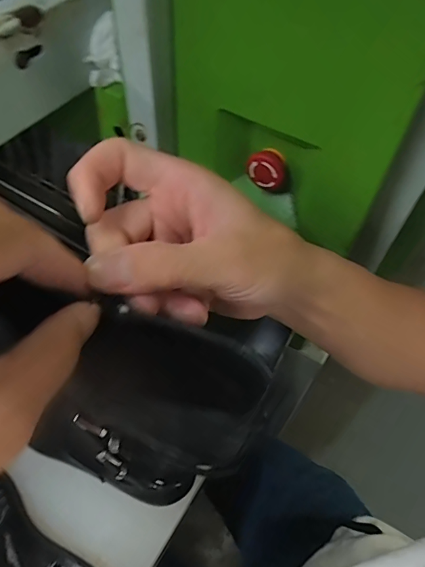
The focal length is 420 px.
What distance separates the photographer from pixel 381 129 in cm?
27.8

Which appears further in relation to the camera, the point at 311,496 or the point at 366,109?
the point at 311,496

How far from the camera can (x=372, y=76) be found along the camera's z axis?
0.754ft

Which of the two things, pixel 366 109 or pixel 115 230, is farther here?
pixel 366 109

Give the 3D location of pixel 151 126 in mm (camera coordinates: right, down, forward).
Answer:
(-55, -141, 377)

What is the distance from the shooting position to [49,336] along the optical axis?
15.6 cm

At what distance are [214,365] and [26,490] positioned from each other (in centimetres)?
33.4

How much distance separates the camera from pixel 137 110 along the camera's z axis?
1.219 feet

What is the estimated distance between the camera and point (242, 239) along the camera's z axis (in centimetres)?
20.9

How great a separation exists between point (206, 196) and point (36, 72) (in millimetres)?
242

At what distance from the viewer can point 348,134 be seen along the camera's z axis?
30.9 centimetres

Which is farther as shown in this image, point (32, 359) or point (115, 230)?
point (115, 230)

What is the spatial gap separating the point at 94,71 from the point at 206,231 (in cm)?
27.6

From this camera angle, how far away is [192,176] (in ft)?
0.720

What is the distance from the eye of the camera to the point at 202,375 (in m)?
0.191

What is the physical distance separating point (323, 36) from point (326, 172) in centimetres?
13.2

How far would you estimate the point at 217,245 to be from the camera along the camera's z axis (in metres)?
0.208

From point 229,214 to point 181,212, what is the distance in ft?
0.089

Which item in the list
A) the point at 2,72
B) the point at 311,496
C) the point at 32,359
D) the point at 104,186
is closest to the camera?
the point at 32,359

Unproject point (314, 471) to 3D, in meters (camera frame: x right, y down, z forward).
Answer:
(0.154, 0.285, 0.634)

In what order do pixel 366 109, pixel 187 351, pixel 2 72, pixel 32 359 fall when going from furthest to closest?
pixel 2 72 > pixel 366 109 > pixel 187 351 > pixel 32 359

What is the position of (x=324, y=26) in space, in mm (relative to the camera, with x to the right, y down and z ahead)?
(64, -147, 239)

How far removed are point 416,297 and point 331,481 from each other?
0.397 meters
